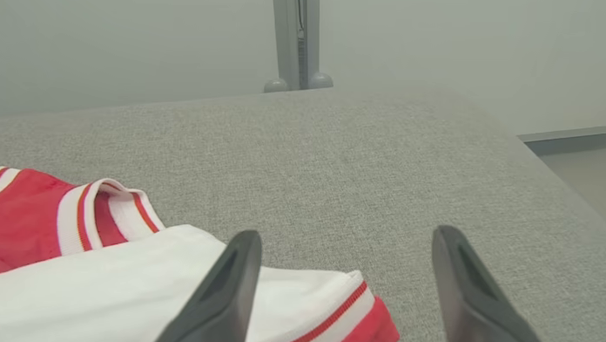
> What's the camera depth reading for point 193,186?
10.2 inches
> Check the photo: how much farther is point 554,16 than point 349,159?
16.1 inches
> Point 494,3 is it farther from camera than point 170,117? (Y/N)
Y
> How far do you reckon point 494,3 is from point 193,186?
24.0 inches
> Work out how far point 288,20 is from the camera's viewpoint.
24.3 inches
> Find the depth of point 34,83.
24.0 inches
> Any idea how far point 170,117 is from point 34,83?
15.9 inches
